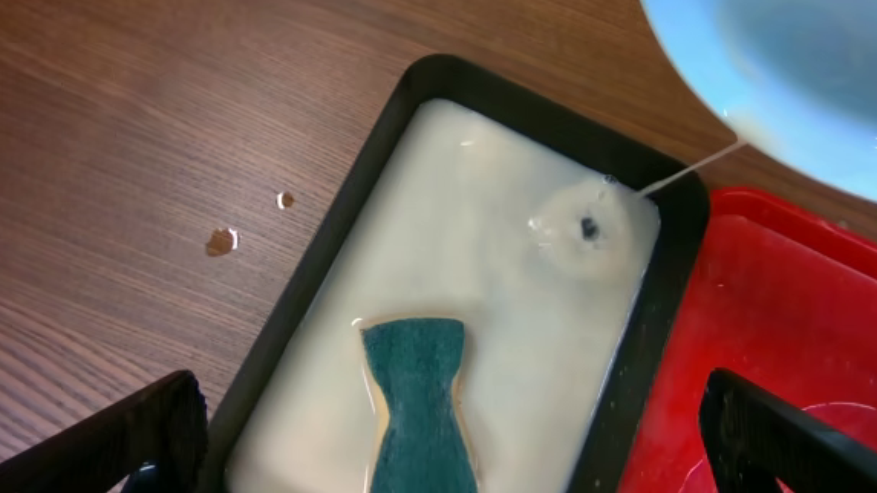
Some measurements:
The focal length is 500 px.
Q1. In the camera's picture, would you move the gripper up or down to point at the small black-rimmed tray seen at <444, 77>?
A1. up

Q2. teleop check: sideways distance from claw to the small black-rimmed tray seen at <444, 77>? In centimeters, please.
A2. left: 0.5

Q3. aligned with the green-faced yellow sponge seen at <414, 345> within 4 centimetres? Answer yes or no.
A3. no

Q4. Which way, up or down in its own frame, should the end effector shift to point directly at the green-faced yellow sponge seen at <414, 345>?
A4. down

